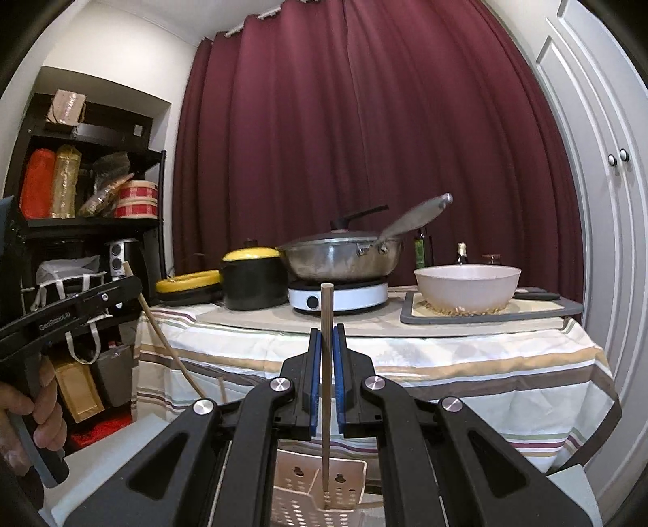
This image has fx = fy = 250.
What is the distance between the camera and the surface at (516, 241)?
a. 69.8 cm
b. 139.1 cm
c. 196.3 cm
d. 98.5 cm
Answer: a
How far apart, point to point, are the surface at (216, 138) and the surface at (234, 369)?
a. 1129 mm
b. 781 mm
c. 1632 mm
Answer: a
